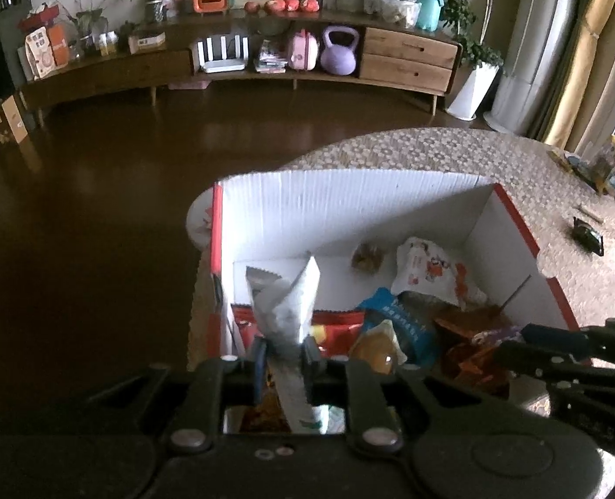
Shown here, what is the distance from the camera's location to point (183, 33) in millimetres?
1318

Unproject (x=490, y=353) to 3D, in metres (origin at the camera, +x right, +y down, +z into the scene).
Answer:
(0.153, 0.083, 0.229)

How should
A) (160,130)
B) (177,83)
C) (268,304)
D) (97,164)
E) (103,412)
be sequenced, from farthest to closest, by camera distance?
(177,83), (160,130), (97,164), (268,304), (103,412)

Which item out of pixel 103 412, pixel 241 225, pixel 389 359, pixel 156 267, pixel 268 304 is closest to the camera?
pixel 103 412

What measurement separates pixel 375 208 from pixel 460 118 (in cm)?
177.4

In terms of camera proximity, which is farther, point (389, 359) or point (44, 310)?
point (44, 310)

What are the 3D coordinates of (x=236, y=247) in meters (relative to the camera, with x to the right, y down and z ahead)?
(-0.069, -0.002, 0.312)

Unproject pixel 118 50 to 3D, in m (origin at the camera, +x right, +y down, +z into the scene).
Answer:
(-0.984, -1.093, 1.292)

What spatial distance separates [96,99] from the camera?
1.619 meters

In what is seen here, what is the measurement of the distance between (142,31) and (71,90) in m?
0.559

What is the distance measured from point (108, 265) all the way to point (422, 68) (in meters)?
1.663

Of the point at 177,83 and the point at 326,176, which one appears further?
the point at 177,83

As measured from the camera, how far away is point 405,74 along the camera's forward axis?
4.781ft

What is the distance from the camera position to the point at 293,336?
0.134m

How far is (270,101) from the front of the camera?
156.6 cm

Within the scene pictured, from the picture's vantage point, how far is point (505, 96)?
1521 mm

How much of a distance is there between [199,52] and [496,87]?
1.741 meters

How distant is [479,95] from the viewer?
1534mm

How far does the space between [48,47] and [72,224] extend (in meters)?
1.277

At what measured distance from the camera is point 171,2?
124.3 cm

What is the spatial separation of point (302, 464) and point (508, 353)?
16.7cm

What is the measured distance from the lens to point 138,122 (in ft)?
4.688

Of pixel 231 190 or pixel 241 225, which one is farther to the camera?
pixel 241 225
